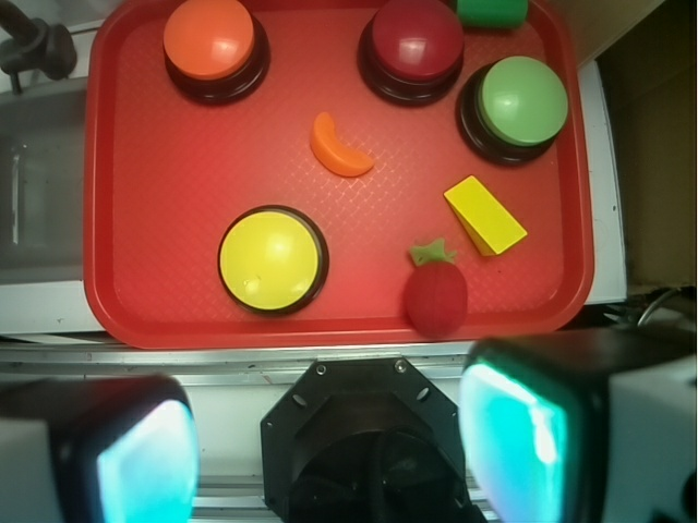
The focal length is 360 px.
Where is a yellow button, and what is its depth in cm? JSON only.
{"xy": [271, 260], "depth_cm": 25.1}
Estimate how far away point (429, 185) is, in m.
0.291
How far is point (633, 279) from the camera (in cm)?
29.4
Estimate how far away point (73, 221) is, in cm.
28.6
